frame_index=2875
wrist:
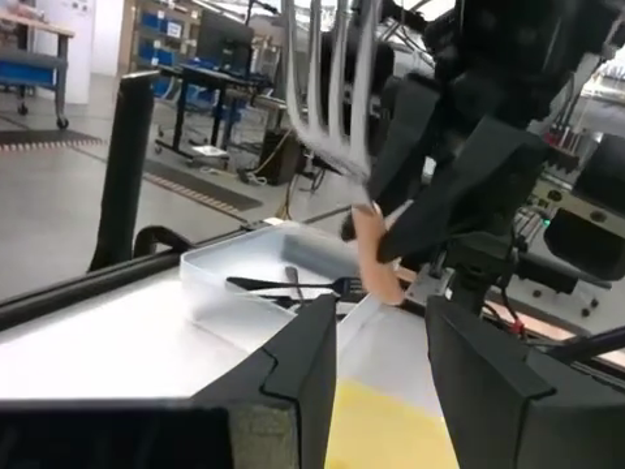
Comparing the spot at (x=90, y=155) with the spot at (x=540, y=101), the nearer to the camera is the spot at (x=540, y=101).
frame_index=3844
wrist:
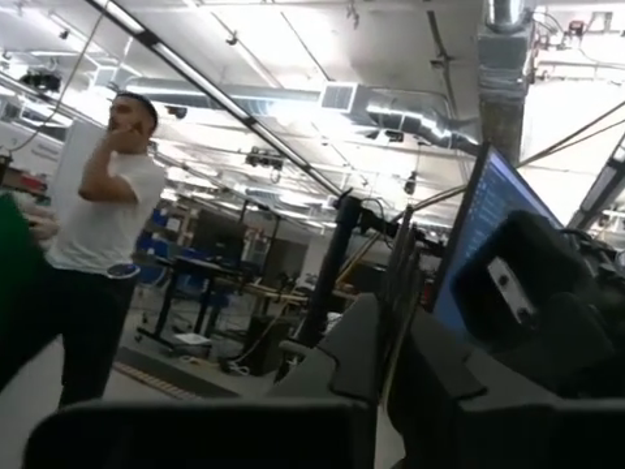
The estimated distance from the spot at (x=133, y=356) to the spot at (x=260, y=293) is 1.414 m.
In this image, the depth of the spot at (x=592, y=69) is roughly 2.405 m.
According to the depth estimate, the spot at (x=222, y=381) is 3.769 m from the camera.
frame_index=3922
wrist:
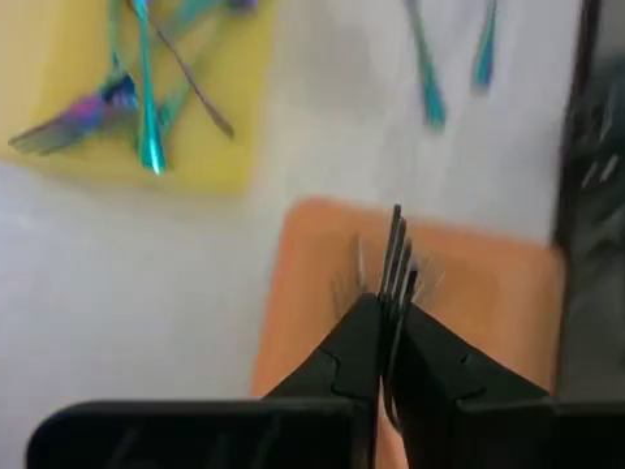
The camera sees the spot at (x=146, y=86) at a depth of 0.335 m.
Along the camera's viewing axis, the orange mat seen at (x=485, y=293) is 0.331 m out.
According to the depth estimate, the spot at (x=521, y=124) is 0.354 m from the camera.
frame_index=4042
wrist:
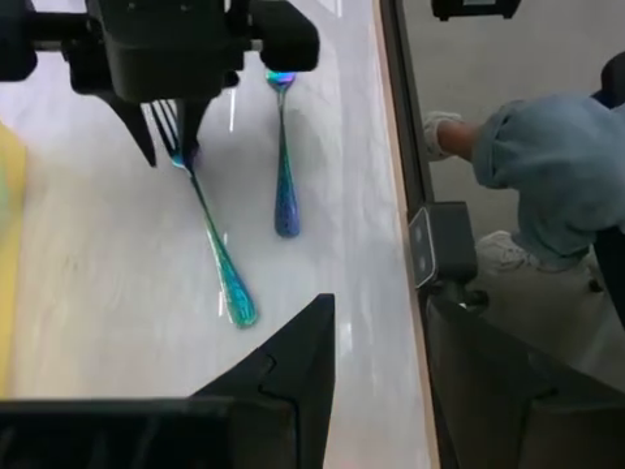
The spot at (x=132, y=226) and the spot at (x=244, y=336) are 0.111 m apart.
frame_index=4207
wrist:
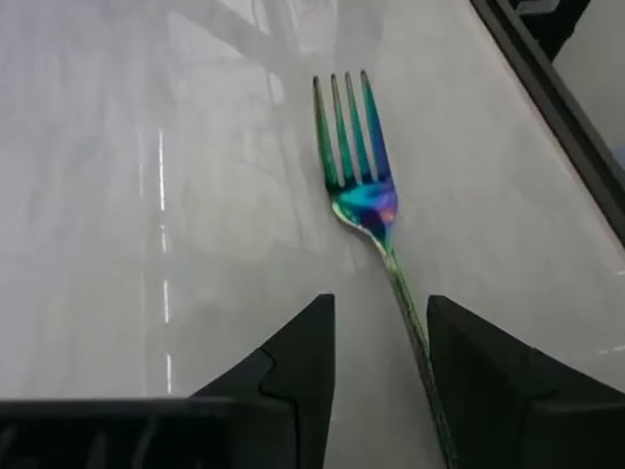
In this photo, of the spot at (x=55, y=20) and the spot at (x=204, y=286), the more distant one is the spot at (x=55, y=20).
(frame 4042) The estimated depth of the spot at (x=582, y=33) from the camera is 1.154 m.
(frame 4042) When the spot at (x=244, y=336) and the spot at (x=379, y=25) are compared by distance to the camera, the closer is the spot at (x=244, y=336).
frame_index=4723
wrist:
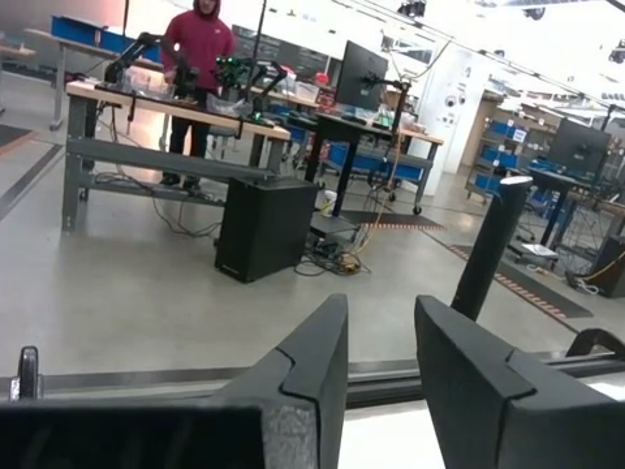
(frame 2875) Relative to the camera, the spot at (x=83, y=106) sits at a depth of 5.017 m.
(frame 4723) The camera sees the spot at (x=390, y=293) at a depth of 2.734 m.
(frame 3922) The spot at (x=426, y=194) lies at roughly 0.341 m from the camera.
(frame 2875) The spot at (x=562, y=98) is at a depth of 0.189 m.
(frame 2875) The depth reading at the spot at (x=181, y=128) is 4.514 m.
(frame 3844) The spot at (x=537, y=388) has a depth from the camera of 0.059 m.
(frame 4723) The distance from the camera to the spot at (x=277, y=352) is 0.074 m.
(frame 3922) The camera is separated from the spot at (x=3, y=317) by 0.315 m.
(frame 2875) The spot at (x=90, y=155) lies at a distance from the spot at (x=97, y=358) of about 3.933 m.
